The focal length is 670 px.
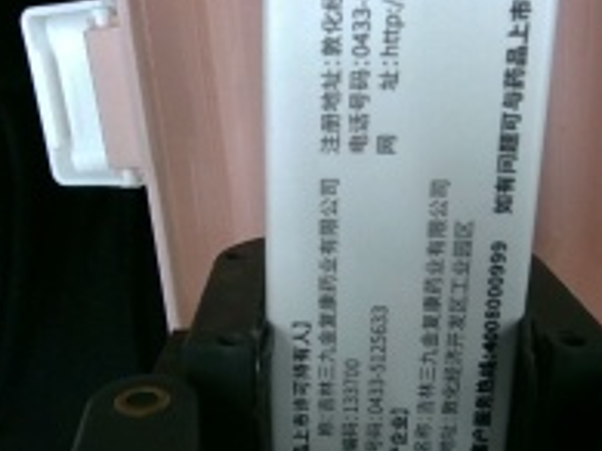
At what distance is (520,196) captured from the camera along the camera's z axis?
0.071 meters

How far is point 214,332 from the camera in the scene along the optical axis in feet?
0.251

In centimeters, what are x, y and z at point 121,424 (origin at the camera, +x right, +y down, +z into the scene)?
(-1.7, 1.9, 6.5)

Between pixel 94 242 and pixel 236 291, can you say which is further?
pixel 94 242

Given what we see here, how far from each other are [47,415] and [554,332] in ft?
1.276

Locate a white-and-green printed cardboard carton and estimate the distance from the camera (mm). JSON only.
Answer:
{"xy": [387, 189], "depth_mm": 73}

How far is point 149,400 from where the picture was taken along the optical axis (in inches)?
2.79

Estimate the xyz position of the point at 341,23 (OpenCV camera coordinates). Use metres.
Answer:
(0.004, -0.020, 0.068)

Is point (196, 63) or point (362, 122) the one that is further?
point (196, 63)

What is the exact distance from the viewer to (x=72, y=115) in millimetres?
181

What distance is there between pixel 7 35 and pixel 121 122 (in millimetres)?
162

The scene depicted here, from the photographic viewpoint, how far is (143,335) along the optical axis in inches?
15.32

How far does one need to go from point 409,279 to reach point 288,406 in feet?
0.075

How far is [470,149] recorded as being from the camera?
0.233ft

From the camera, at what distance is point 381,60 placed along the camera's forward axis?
6.9 cm

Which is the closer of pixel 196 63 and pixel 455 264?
pixel 455 264

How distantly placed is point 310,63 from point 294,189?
13mm

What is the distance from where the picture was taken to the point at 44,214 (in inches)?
13.52
